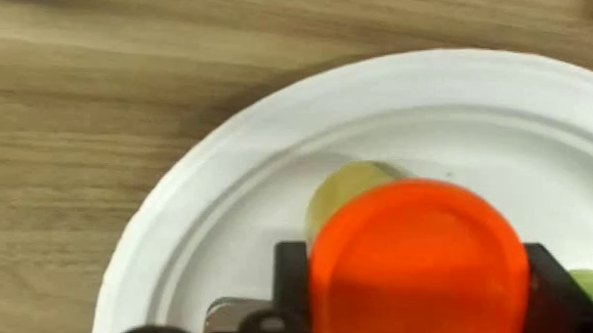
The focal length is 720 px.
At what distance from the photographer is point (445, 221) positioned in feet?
0.510

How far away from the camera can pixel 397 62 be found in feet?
0.645

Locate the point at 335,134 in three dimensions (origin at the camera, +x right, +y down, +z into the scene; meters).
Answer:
(0.011, -0.009, 0.208)

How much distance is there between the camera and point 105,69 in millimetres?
213

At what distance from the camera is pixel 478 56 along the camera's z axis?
0.646 ft

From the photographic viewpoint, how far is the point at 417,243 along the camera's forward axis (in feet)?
0.510

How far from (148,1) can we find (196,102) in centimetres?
3.2

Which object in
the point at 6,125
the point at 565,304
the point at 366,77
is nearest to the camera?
the point at 565,304

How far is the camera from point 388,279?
15.6 cm

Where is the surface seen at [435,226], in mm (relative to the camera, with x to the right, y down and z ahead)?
(30, 13, 156)

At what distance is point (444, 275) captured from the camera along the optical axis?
0.156 metres

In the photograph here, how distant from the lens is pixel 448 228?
156mm

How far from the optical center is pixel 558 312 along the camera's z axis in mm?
139

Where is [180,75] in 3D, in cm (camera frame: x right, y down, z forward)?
(-3.5, -2.7, 21.4)

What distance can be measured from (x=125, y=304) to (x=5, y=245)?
0.047m

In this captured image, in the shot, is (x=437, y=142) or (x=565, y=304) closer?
(x=565, y=304)

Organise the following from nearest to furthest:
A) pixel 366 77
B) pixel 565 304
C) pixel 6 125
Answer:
pixel 565 304
pixel 366 77
pixel 6 125

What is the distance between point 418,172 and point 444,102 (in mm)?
33

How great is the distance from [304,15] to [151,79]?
49mm

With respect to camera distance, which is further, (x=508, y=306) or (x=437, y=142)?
(x=437, y=142)

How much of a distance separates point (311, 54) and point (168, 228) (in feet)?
0.219
